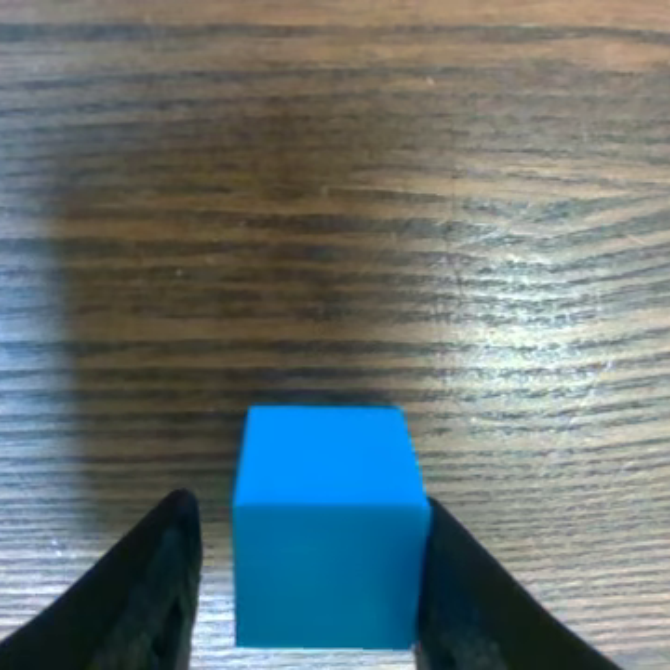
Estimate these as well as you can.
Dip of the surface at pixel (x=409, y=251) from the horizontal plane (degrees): 0
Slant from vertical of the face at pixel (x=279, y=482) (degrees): 4
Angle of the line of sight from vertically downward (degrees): 20
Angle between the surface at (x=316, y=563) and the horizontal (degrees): 5
